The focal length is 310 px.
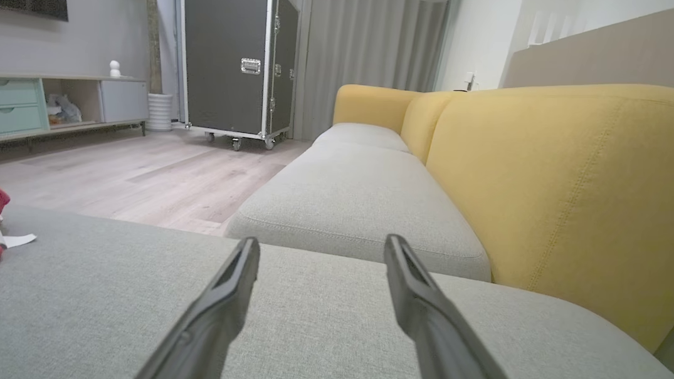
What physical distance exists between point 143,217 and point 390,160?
41.82 inches

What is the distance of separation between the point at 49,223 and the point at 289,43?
2.91m

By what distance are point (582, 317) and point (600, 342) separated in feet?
0.19

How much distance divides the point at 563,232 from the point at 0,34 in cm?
298.8

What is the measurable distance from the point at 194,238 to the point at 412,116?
1.98 m

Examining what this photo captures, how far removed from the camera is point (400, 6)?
10.775 feet

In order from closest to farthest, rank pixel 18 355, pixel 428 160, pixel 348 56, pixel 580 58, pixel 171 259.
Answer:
pixel 18 355 → pixel 171 259 → pixel 580 58 → pixel 428 160 → pixel 348 56

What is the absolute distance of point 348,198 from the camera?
735 millimetres

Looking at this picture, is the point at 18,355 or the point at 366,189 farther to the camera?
the point at 366,189

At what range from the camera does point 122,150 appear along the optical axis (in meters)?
2.25

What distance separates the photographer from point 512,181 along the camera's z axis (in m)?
0.68

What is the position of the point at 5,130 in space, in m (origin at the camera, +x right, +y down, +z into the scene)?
(-1.891, -0.348, 1.629)

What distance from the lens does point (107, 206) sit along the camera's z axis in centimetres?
130.9

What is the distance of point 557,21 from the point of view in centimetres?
153.1

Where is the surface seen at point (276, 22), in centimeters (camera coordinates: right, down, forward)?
(-47.5, -129.3, 249.8)

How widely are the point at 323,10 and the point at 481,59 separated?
77.33 inches

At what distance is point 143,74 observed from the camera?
10.081ft

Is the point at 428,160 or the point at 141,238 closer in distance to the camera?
the point at 141,238

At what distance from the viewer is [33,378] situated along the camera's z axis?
0.19 metres

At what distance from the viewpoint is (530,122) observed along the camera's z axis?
2.245ft

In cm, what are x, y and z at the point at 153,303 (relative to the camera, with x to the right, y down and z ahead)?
(-18.0, 11.1, 28.1)

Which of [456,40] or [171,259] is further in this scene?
[456,40]

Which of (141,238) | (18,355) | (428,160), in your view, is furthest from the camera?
(428,160)
